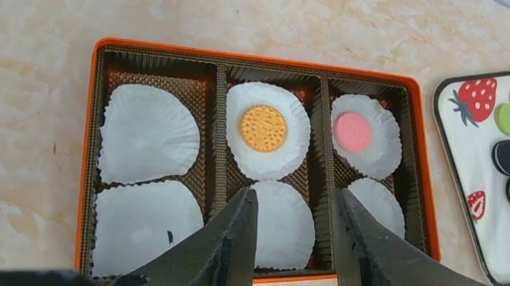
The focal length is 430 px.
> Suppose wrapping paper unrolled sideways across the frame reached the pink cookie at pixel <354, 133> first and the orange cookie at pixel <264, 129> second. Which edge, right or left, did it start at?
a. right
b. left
a. right
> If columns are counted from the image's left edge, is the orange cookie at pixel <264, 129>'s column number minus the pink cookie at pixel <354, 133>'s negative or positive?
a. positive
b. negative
b. negative
